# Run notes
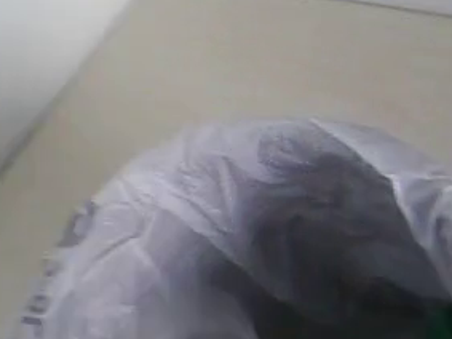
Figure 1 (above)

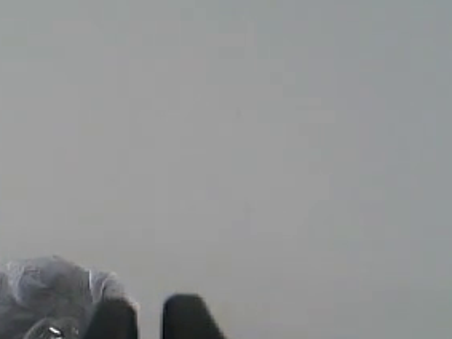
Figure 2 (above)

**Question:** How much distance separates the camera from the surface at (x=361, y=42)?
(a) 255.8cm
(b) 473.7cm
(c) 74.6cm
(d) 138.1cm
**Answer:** (c)

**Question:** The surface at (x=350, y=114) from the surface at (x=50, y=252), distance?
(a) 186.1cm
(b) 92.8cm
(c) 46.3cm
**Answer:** (c)

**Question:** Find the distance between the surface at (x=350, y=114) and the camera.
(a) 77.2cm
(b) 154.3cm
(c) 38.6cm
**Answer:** (a)

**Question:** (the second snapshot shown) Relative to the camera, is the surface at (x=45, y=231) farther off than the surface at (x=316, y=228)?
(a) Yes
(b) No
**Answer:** (a)

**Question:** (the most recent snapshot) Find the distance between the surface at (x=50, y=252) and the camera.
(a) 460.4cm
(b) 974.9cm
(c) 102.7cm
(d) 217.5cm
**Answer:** (c)

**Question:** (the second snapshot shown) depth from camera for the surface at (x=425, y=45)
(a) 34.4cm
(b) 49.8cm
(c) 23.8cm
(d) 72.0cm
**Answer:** (d)

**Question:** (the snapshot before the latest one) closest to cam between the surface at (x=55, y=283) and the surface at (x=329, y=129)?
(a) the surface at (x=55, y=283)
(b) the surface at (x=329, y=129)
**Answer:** (b)

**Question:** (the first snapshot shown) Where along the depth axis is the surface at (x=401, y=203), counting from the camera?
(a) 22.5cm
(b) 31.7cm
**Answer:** (b)

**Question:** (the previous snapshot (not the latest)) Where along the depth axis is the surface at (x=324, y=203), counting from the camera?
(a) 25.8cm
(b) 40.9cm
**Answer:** (b)

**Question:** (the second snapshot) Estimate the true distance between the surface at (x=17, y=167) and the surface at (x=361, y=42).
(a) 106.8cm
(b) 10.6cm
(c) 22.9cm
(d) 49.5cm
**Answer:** (d)

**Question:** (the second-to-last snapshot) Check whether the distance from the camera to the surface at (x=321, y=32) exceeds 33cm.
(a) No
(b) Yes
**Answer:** (b)

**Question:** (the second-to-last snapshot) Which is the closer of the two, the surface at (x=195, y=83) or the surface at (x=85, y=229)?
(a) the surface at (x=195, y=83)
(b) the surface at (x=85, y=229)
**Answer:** (b)

